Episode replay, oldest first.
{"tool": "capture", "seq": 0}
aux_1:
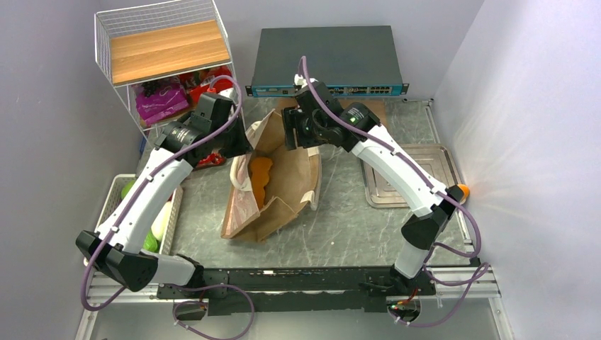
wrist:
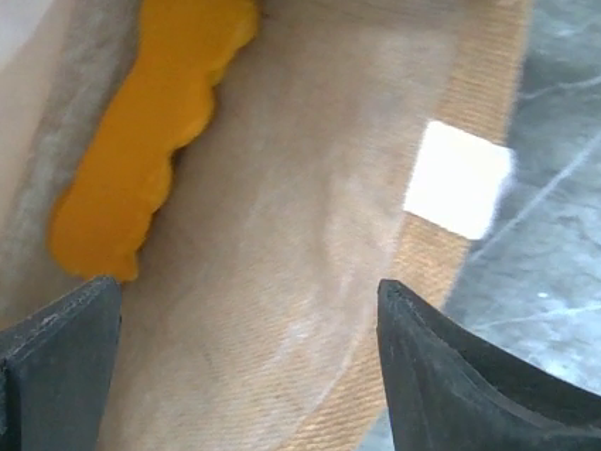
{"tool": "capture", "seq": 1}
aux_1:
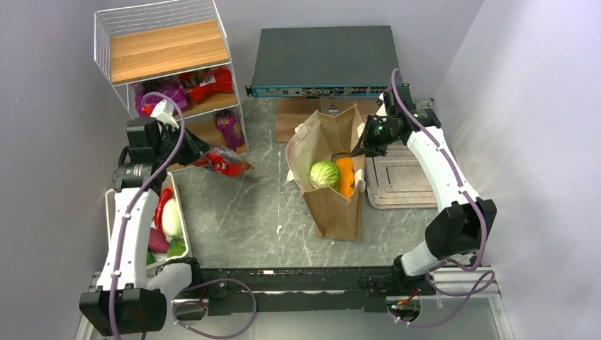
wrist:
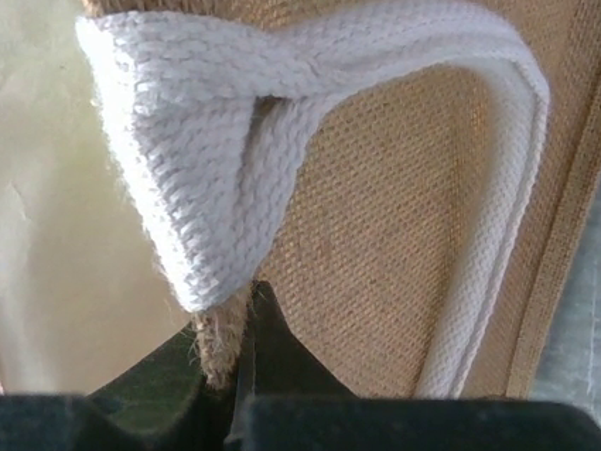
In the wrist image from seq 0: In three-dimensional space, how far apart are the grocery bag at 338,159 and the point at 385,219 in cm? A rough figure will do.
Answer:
4 centimeters
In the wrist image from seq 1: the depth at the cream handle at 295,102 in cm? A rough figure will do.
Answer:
10 centimeters
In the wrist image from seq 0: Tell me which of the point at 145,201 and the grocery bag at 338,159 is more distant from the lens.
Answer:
The point at 145,201
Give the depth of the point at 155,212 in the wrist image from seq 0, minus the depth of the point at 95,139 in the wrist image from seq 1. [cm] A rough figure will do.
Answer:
14 centimeters
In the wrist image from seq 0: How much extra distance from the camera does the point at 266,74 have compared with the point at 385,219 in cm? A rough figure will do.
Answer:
8 centimeters
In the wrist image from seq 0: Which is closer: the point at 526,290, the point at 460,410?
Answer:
The point at 460,410
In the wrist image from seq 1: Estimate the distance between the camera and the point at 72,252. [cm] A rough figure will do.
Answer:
28 centimeters
